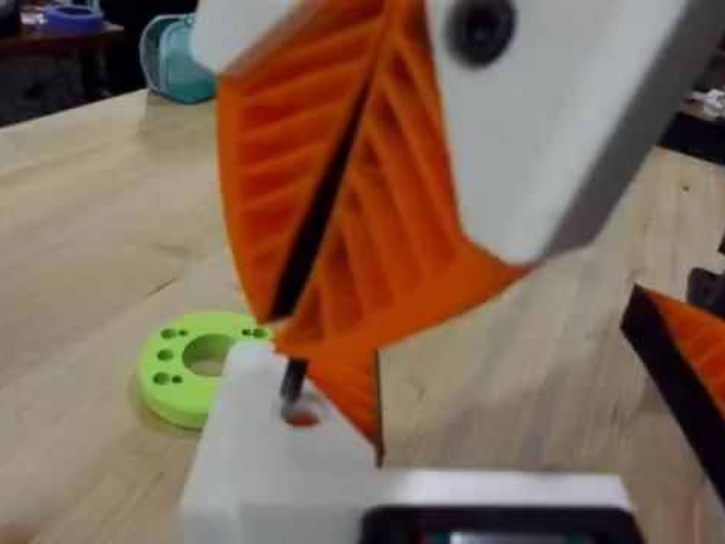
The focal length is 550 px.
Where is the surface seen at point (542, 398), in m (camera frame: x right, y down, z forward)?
(0.130, 0.091, 0.392)

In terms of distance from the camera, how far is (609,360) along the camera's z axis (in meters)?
0.44

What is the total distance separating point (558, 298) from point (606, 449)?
0.545 ft

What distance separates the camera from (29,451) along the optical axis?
303 mm

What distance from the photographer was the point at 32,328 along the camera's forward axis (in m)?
0.37

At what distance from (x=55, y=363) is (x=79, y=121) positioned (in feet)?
1.28

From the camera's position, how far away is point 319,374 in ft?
0.58

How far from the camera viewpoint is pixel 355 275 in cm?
12.6

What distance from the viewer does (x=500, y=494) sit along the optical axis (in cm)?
9.8

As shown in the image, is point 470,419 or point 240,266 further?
point 470,419

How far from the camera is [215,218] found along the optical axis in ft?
1.70

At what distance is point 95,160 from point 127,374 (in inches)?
12.01

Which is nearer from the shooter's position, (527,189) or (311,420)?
(527,189)

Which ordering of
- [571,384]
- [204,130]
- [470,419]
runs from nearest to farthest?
[470,419] → [571,384] → [204,130]

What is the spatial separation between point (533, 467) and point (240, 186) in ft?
0.93

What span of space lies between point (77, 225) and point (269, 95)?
0.41m

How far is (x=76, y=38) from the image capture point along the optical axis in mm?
1265

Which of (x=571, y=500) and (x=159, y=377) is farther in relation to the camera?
(x=159, y=377)

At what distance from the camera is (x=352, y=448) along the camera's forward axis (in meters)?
0.12

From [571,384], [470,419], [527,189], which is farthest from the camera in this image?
[571,384]

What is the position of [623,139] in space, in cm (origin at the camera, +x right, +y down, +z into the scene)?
(4.1, -2.1, 8.7)

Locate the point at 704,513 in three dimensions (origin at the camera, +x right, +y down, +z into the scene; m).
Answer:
(0.211, 0.148, 0.332)
